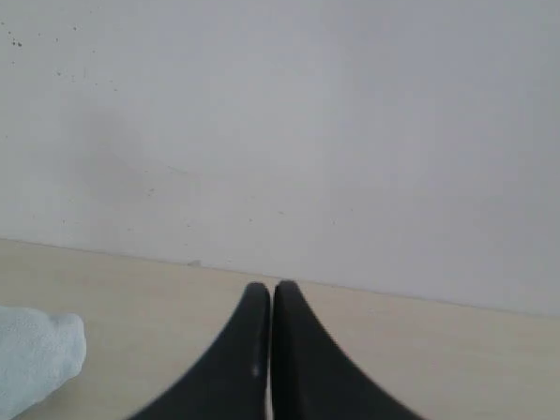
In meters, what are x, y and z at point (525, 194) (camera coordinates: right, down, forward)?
(0.324, -0.021, 0.618)

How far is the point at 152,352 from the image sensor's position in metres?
0.511

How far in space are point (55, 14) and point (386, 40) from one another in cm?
45.7

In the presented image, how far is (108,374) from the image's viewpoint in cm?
46.8

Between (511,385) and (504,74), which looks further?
(504,74)

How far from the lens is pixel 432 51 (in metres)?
0.576

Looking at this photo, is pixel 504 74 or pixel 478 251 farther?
pixel 478 251

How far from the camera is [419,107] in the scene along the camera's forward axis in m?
0.601

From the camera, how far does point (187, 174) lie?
68.7 centimetres

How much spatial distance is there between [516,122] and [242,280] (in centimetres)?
43.1

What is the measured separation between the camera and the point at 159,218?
71.8cm

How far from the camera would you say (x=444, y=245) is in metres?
0.659

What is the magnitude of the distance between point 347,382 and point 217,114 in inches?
23.82

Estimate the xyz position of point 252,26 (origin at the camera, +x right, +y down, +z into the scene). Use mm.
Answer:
(-36, -241, 600)

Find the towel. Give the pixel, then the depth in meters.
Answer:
(19, 356), 0.373 meters

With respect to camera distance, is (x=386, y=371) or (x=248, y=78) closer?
(x=386, y=371)

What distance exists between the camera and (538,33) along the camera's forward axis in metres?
0.554

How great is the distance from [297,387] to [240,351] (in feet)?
0.048
